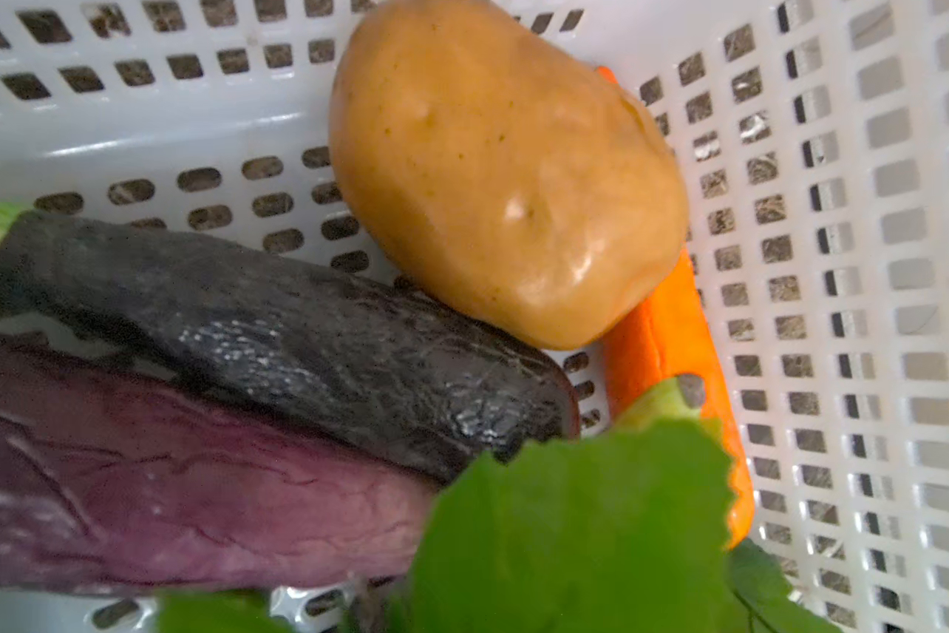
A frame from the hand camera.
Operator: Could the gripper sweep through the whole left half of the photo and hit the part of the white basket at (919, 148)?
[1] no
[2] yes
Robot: 1
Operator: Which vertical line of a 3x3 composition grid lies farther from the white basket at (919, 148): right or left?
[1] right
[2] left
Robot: 2
